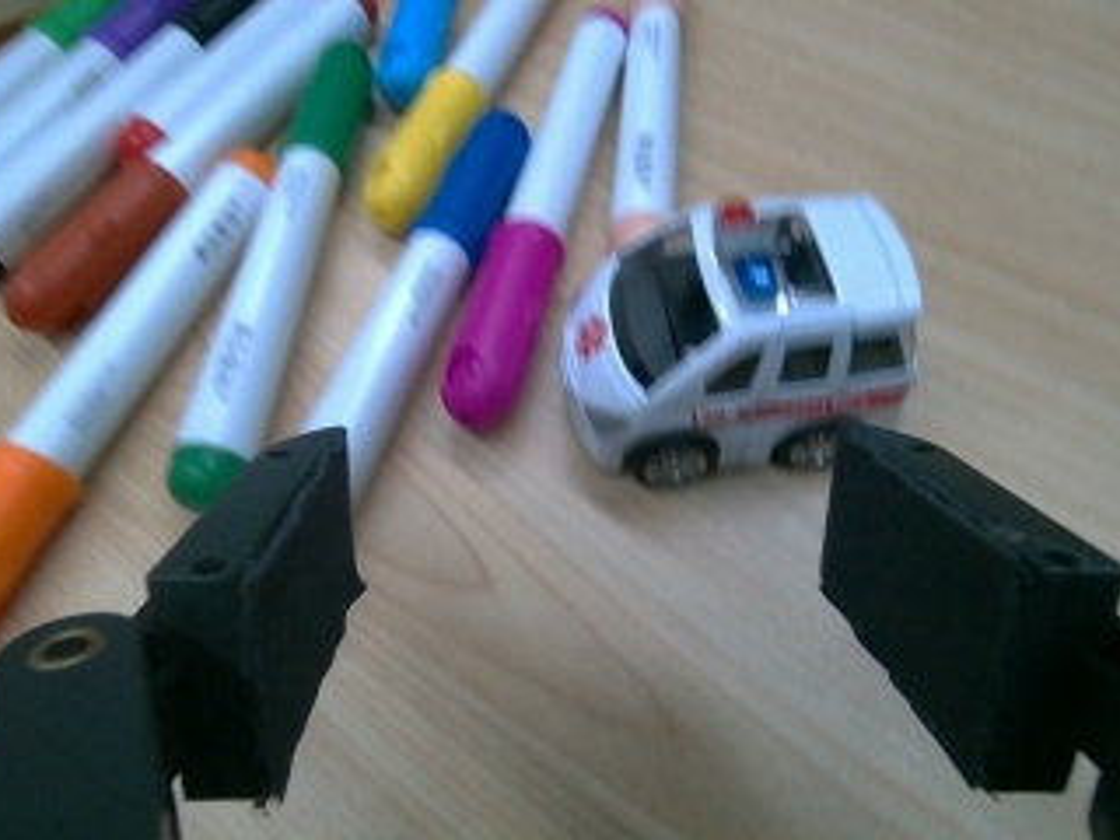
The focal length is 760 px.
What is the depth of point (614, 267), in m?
0.145
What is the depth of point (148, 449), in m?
0.154
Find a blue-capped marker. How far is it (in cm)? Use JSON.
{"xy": [362, 400], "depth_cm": 14.3}
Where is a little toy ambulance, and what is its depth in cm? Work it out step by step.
Position in the image: (740, 341)
Edges: (561, 362), (919, 314)
Size in pixels = sqrt((919 - 561)^2 + (362 - 314)^2) = 361 px
Real size ≈ 6.1 cm
Distance from the camera = focal length * real size / size in pixels = 760 * 6.1 / 361 = 12.8 cm
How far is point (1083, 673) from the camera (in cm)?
6.6
